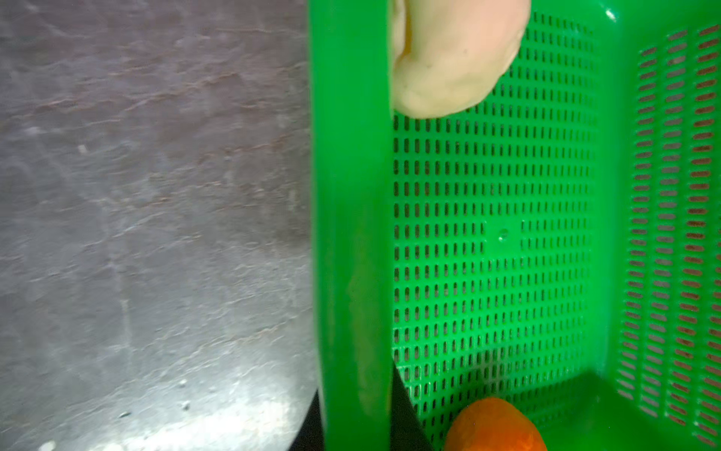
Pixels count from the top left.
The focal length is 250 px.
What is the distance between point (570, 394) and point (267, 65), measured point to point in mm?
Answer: About 266 mm.
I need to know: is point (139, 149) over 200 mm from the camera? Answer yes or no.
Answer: No.
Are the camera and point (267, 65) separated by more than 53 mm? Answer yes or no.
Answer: Yes.
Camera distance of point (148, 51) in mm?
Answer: About 116 mm.
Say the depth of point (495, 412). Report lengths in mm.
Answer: About 135 mm.
